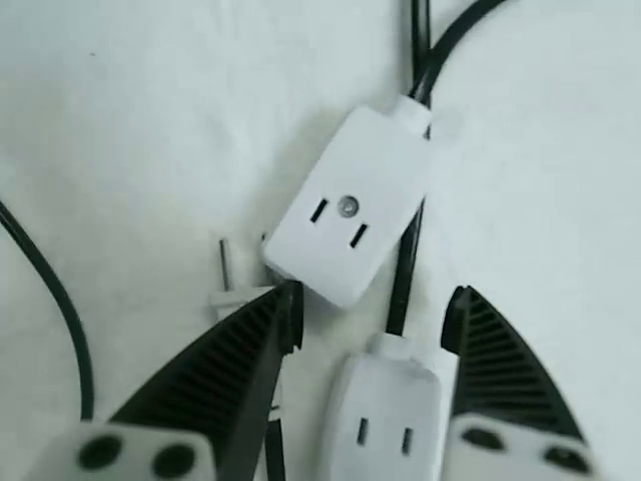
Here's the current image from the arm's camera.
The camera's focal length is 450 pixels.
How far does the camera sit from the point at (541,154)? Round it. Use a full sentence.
The distance from the camera to the point at (541,154) is 0.14 m.

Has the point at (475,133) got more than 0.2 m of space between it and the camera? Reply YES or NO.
NO

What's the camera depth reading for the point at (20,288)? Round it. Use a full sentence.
The point at (20,288) appears at a camera distance of 0.15 m.

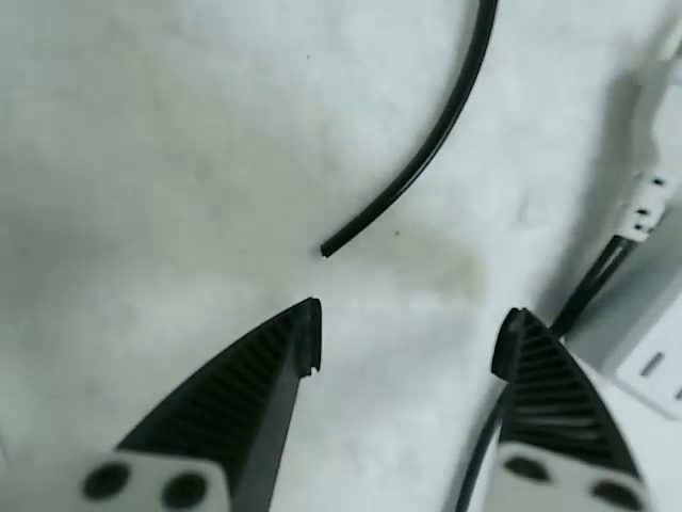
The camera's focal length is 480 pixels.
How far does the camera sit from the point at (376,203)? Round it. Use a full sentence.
The distance from the camera to the point at (376,203) is 0.12 m.

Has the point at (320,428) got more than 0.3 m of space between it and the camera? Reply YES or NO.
NO

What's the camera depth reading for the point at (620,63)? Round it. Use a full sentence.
The point at (620,63) appears at a camera distance of 0.11 m.

